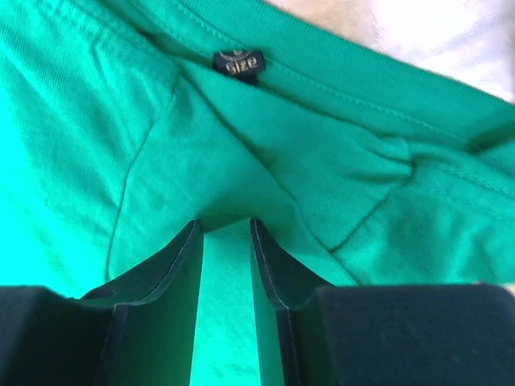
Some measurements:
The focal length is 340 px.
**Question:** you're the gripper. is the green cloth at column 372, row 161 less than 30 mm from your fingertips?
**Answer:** Nope.

